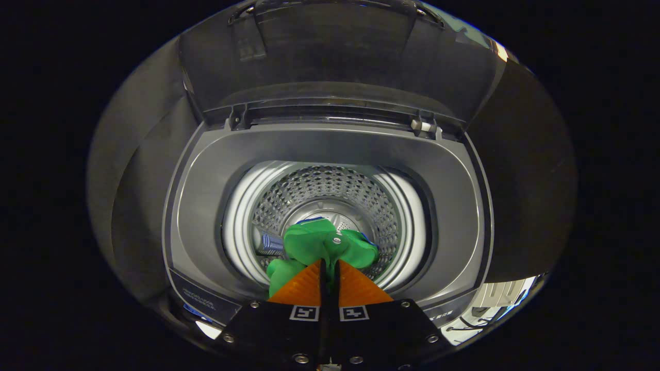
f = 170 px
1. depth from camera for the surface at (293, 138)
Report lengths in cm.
18.1 centimetres
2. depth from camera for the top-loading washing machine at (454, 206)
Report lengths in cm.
16.9 centimetres
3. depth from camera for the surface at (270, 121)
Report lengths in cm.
17.5 centimetres
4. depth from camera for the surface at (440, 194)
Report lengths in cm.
19.3 centimetres
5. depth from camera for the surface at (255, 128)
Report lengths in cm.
17.1 centimetres
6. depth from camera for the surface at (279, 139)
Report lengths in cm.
18.1 centimetres
